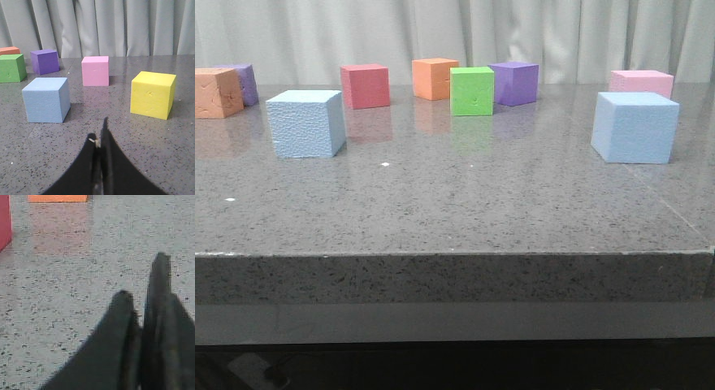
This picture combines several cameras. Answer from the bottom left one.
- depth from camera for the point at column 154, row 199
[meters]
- roughly 0.509 m
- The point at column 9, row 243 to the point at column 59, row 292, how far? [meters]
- roughly 0.098 m
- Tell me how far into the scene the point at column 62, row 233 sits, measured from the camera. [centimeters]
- roughly 43.4 cm
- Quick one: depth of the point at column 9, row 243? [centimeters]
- roughly 41.8 cm
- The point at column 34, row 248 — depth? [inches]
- roughly 16.1 in
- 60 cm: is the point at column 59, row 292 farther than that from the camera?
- no
